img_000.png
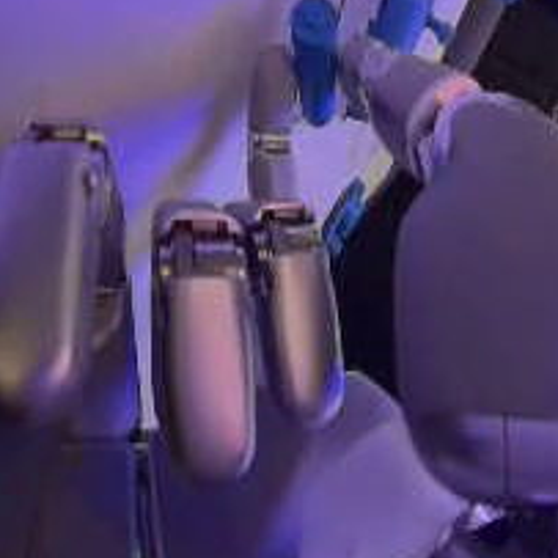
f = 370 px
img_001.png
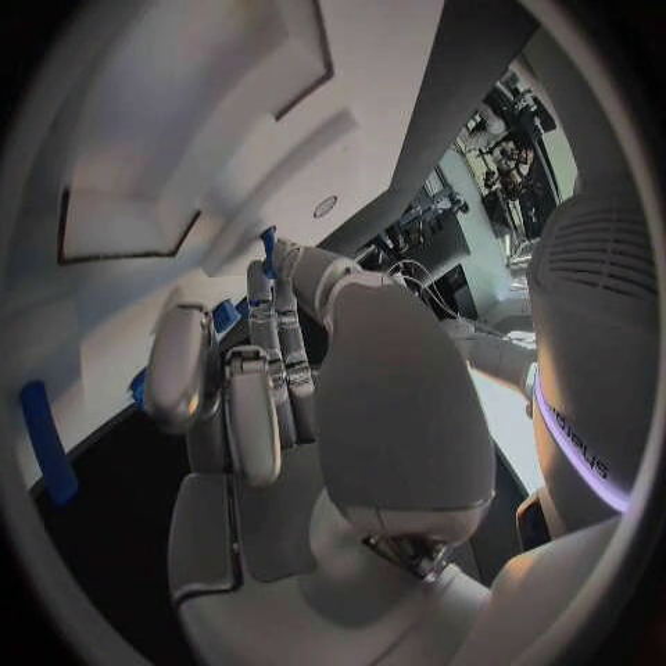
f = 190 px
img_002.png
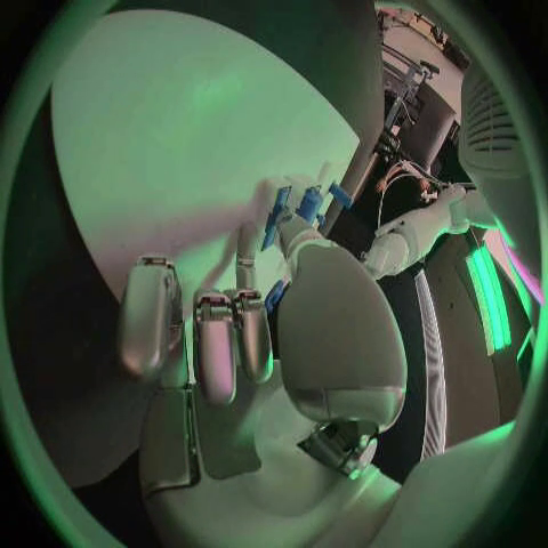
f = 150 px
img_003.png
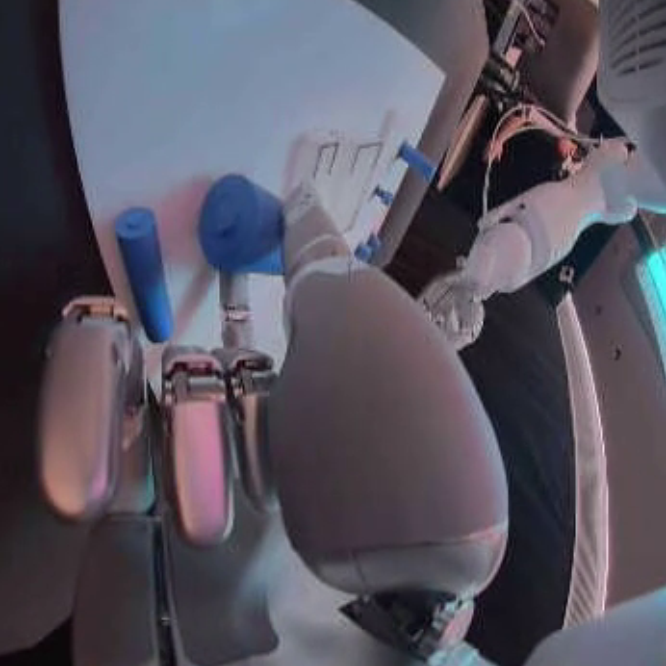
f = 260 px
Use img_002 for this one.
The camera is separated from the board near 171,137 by 4.4 cm.
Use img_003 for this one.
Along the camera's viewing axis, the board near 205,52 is 5.9 cm out.
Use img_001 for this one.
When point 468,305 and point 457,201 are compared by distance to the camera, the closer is point 457,201.
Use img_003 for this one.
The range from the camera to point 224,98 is 7.7 cm.
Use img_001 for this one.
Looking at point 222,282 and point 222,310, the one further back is point 222,310.
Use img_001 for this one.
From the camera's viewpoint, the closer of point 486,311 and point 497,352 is point 497,352.
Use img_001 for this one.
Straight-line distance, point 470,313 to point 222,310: 322.3 cm.
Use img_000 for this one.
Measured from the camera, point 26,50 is 6.2 cm away.
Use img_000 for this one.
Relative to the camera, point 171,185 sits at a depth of 13.2 cm.
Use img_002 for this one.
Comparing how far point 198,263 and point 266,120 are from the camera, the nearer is point 266,120.
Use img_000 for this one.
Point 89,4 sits 6.6 cm from the camera.
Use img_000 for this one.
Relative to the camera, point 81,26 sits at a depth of 6.8 cm.
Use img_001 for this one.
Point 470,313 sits 240.2 cm from the camera.
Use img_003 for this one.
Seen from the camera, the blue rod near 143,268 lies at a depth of 7.1 cm.
